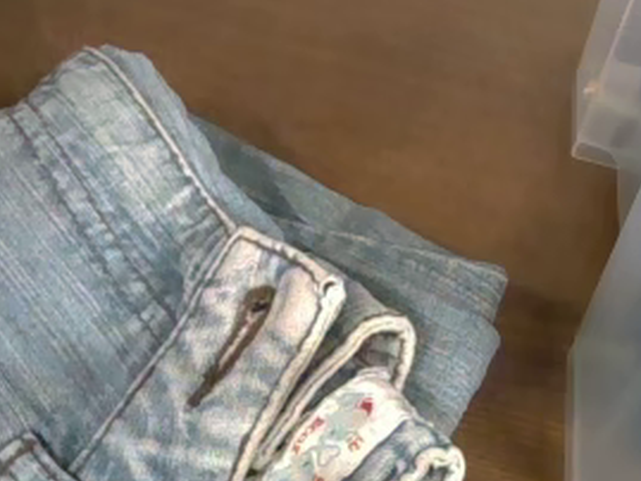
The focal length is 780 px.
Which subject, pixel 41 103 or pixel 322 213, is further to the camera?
pixel 322 213

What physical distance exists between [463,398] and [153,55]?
0.214 meters

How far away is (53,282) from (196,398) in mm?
57

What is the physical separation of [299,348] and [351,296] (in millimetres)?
21

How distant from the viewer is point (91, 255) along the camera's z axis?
210 mm

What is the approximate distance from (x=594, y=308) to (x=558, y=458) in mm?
49

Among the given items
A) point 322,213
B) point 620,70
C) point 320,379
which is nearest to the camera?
point 320,379

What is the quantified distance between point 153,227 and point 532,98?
0.206 m

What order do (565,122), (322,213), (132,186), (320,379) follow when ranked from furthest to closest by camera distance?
(565,122), (322,213), (132,186), (320,379)

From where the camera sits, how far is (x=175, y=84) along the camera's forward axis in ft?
1.065

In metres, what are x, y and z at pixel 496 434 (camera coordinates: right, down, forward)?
(0.054, 0.059, 0.234)

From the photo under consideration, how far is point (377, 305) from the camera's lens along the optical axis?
18.2cm

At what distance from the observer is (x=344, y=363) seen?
17.5 cm

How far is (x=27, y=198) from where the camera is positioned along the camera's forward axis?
0.215 meters

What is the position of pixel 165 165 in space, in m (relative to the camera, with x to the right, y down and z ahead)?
(-0.043, -0.021, 0.221)

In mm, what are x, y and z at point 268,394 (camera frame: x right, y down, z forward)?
(-11, 32, 166)

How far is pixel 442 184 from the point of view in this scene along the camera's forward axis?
30.5 cm

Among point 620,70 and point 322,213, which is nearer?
point 322,213

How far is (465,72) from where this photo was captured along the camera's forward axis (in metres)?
0.356

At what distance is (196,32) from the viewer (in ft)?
1.149

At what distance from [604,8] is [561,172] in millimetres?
80

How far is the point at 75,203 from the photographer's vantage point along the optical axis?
214mm

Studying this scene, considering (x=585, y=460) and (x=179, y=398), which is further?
(x=585, y=460)
